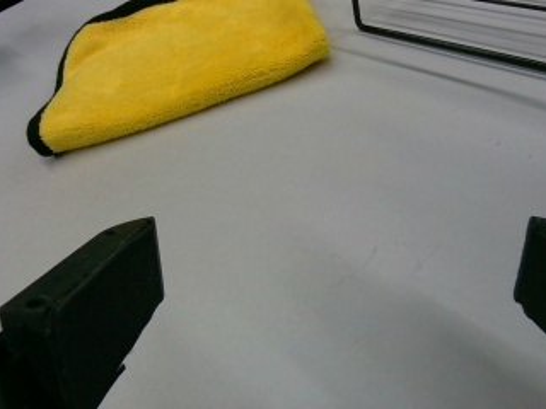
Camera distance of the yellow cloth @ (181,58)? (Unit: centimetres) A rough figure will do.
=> 27 cm.
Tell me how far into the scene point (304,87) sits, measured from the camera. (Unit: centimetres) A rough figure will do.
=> 23 cm.
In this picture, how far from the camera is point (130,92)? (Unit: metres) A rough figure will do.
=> 0.26 m.
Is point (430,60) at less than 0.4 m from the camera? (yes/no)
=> Yes.
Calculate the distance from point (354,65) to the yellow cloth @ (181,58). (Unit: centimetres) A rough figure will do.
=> 12 cm.
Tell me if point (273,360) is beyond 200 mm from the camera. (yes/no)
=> No.
